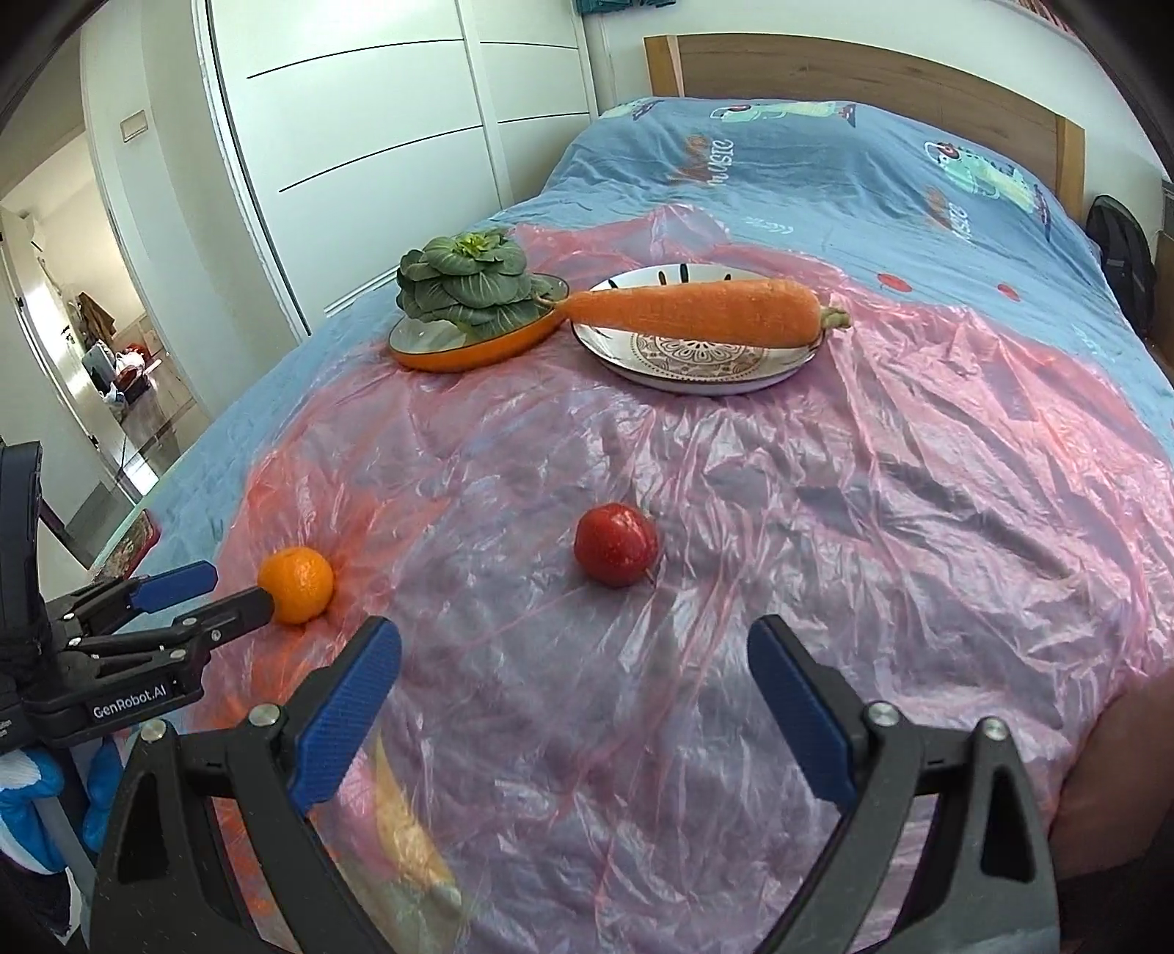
How wide is the red apple, for grasping purposes (cm)?
3.5
Range to the red apple (cm)?
17.8
